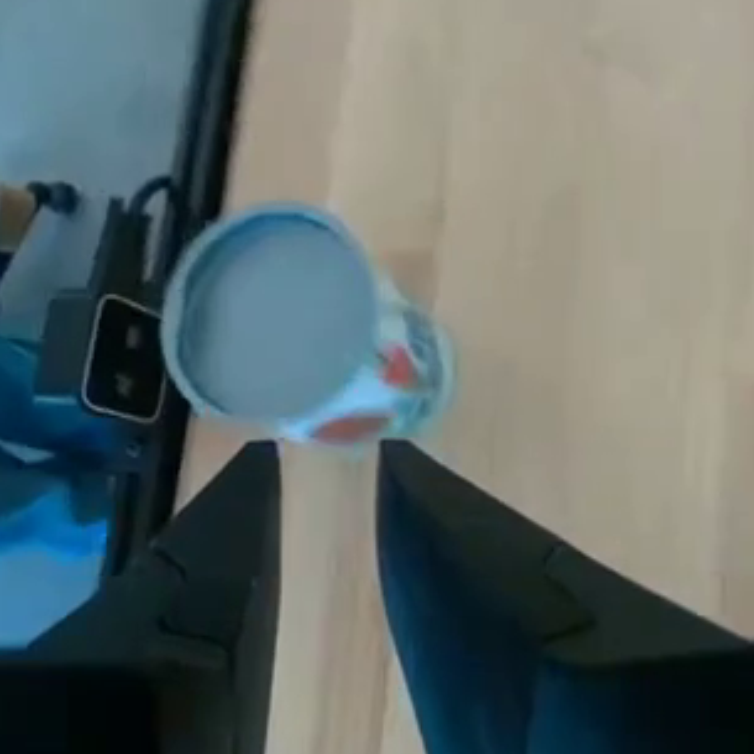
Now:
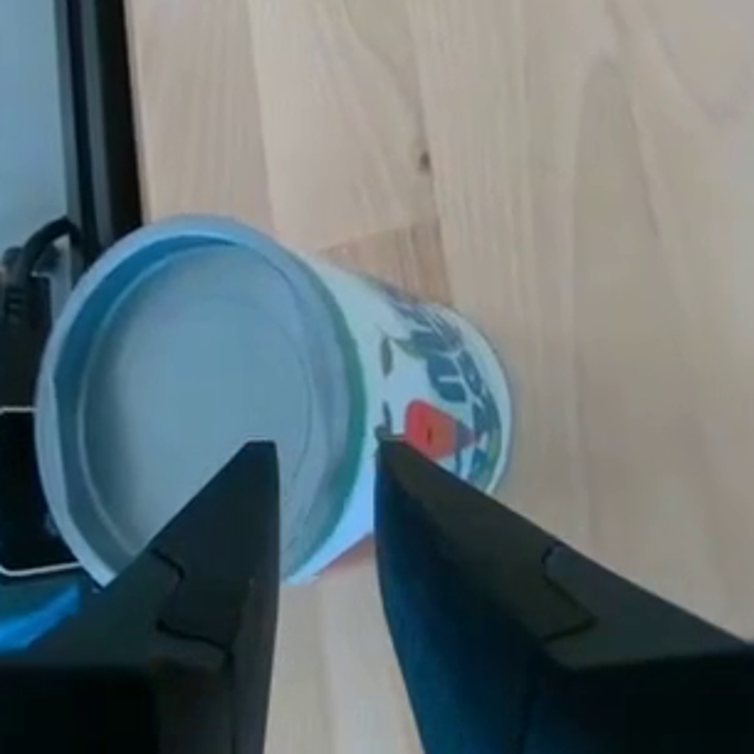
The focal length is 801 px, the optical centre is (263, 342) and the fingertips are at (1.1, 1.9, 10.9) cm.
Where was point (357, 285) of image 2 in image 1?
[388, 281]
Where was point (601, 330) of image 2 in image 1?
[519, 350]
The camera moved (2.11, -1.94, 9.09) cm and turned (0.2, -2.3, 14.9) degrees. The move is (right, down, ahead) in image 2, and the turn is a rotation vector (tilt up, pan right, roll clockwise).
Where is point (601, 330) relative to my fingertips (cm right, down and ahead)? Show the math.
Match in image 1: (519, 350)
Lens distortion: small
Without the rotation = (519, 350) rotated by (-0.2, 2.3, -14.9) degrees = (548, 282)
Parallax in x = 548 - 601 = -53 px
Pixels from centre = 548 - 263 = 285 px
Depth = (focal length * move right - pixels from centre * move ahead) / parallax = (801 * 2.11 - 285 * 9.09) / (-53) = (1690.11 - 2590.65) / (-53) = -900.54 / (-53) = 17.0 cm
Right of the camera = (x - centre x) * depth / focal length = (601 - 263) * 17.0 / 801 = 7.2 cm
Down from the camera = (y - centre y) * depth / focal length = (330 - 342) * 17.0 / 801 = -0.3 cm
Offset = (right, down, depth) - fingertips = (7.2, -0.3, 17.0) - (1.1, 1.9, 10.9) = (6.1, -2.2, 6.1) cm
Would closing now pinch that exact spot? no
